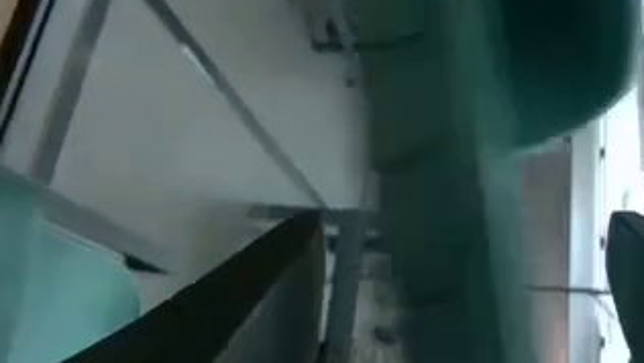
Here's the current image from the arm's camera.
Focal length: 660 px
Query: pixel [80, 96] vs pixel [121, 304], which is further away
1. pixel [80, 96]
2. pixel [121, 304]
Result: 1
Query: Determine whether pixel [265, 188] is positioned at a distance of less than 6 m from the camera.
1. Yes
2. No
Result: 1
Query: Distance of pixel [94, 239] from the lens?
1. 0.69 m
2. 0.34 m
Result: 2
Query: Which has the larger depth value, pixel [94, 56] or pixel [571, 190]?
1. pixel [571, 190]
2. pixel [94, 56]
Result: 1
